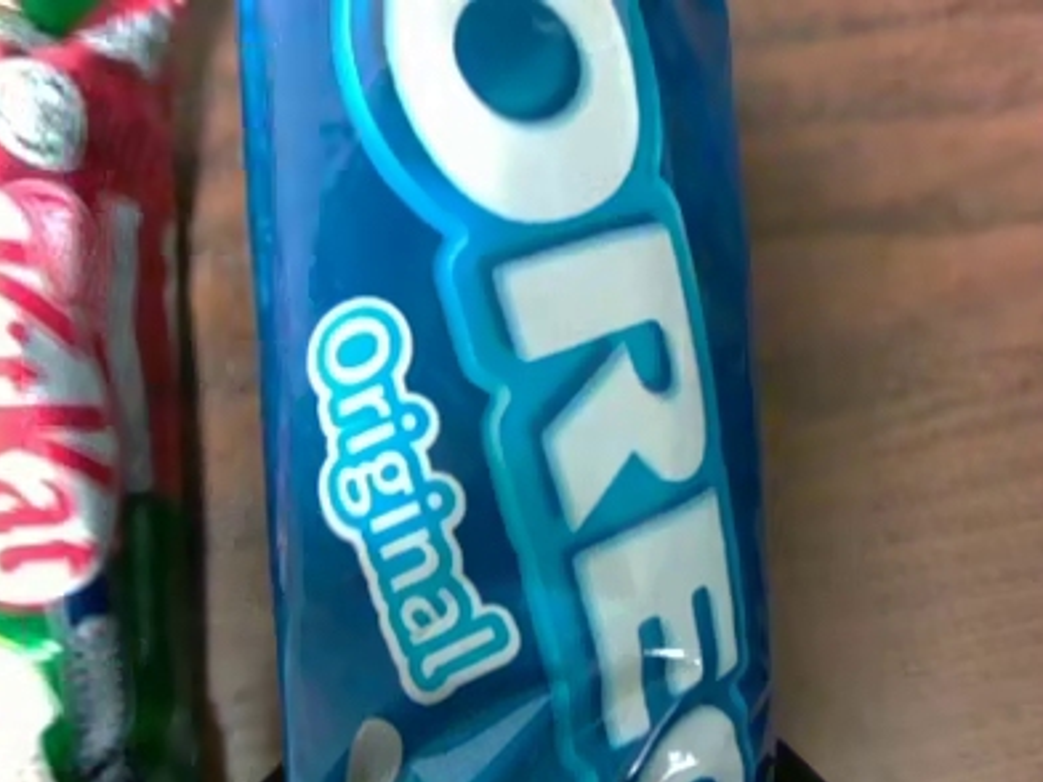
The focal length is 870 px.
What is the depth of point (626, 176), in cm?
6.9
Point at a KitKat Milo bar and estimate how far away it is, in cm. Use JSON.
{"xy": [27, 732], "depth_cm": 8.4}
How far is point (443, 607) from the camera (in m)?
0.066
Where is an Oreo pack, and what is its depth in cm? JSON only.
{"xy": [506, 277], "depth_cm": 6.7}
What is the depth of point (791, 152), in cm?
11.0
